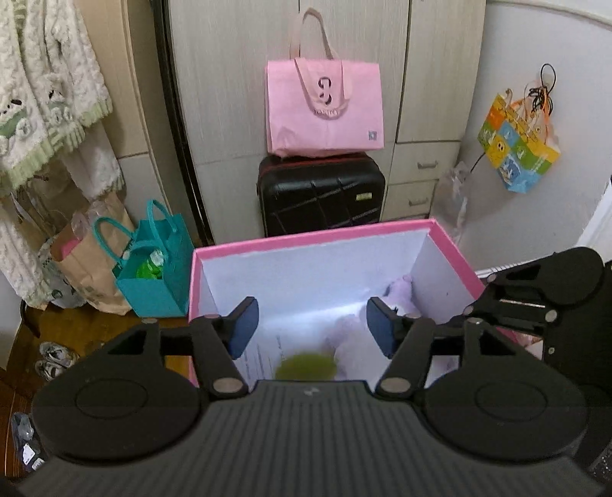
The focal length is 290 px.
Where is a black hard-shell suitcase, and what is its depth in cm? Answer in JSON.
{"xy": [302, 194], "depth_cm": 75.1}
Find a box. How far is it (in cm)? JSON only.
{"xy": [306, 280], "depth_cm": 25.0}
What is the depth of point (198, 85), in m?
0.682
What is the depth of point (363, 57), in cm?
73.8
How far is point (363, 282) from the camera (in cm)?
27.0
